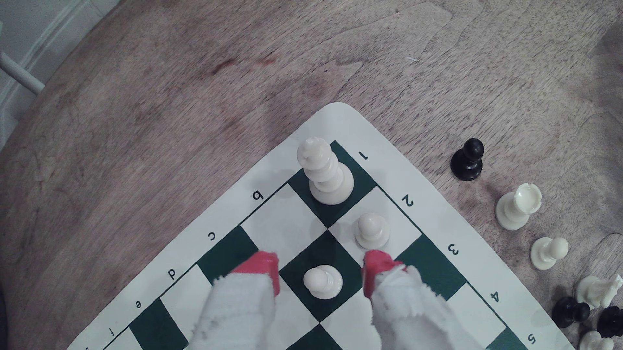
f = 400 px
(1) Along the viewing direction, how far away is the spot at pixel [405, 164]? Answer in cm. Reply in plain English.
Solution: From the look of it, the spot at pixel [405, 164] is 23cm from the camera.
(2) For this image, determine the depth of the spot at pixel [178, 227]. Answer in cm. Reply in plain English.
Solution: The spot at pixel [178, 227] has a depth from the camera of 24cm.
(3) As seen in the photo, which lies farther from the camera: the spot at pixel [93, 245] or the spot at pixel [489, 239]? Reply in plain English.
Solution: Seen from the camera, of the spot at pixel [93, 245] and the spot at pixel [489, 239] the further one is the spot at pixel [93, 245].
(4) Looking at this photo, what's the depth of the spot at pixel [359, 123]? Answer in cm. Reply in plain English.
Solution: The scene depth at the spot at pixel [359, 123] is 24cm.
